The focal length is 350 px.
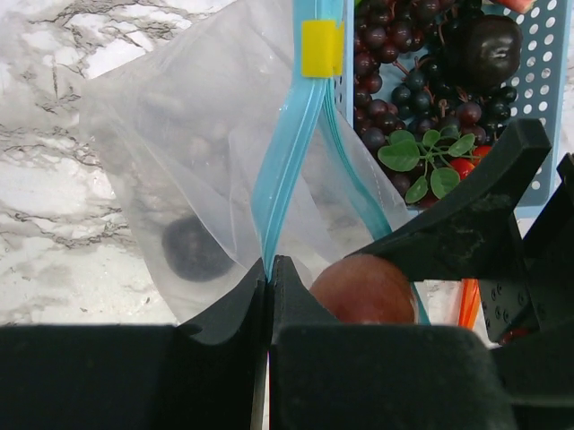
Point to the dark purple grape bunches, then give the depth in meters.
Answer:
(386, 54), 0.304 meters

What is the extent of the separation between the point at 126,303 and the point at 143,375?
335mm

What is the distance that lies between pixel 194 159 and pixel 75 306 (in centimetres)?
17.2

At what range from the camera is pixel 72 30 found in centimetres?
29.0

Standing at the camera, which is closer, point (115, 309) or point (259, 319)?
point (259, 319)

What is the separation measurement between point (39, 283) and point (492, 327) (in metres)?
0.349

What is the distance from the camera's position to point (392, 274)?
0.166 m

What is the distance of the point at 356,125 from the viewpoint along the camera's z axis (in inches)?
12.69

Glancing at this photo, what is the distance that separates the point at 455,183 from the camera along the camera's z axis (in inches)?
11.79

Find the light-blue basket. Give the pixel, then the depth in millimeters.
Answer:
[549, 90], 326 millimeters

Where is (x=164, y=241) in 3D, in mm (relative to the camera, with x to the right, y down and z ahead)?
(-118, 20, 328)

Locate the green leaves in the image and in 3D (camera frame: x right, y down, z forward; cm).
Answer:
[426, 157], at (11.7, -5.4, 30.2)

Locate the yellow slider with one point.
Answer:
(321, 47)

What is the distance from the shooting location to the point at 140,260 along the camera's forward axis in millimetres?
325

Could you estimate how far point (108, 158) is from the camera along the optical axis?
1.012 ft

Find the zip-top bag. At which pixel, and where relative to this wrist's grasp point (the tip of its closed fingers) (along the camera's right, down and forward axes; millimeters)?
(179, 143), offset (-94, -88, 173)

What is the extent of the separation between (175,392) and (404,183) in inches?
11.35

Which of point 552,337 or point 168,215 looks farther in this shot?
point 168,215

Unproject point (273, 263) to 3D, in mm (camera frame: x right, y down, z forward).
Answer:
(-6, 16, 130)

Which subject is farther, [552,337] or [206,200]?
[206,200]

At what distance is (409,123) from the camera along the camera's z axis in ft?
1.126

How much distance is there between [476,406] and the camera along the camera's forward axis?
0.094 feet

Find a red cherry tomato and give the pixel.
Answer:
(462,167)
